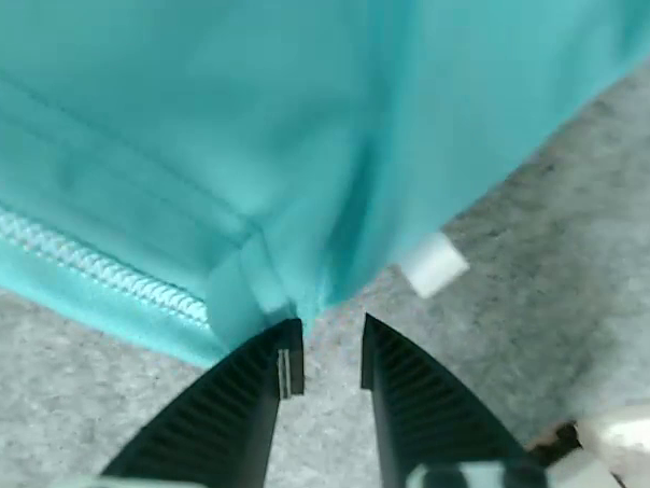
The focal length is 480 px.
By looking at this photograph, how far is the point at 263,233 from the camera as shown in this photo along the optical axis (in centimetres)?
11.7

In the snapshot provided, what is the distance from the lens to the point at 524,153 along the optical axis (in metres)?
0.13

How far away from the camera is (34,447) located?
14.4 cm

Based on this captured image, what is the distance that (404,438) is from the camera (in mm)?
88

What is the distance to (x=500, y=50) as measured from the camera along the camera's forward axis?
0.351ft

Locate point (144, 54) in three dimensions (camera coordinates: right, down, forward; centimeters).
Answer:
(-3.6, -3.8, 9.8)

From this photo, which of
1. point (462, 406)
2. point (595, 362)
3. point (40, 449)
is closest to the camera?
point (462, 406)

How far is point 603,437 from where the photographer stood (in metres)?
0.19

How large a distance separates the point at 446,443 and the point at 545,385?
11.3 centimetres

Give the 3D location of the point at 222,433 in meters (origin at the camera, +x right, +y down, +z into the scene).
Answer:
(-0.019, 0.035, 0.090)

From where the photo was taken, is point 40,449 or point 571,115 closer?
point 571,115

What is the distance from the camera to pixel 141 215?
4.52 inches

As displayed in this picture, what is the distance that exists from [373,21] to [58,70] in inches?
2.49

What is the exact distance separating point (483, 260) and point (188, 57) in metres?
0.10

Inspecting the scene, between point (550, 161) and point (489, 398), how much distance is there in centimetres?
9.2

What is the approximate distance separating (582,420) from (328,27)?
0.587 feet

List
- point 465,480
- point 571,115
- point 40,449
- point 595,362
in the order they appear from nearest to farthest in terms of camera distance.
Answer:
1. point 465,480
2. point 571,115
3. point 40,449
4. point 595,362

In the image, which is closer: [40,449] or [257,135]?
[257,135]

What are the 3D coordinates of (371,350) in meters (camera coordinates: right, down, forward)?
(0.011, 0.026, 0.118)

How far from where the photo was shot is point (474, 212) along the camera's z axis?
5.30 inches

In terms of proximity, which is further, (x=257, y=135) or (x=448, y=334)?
(x=448, y=334)

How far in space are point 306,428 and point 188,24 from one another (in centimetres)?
12.9

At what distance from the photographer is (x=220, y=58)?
10.2 centimetres
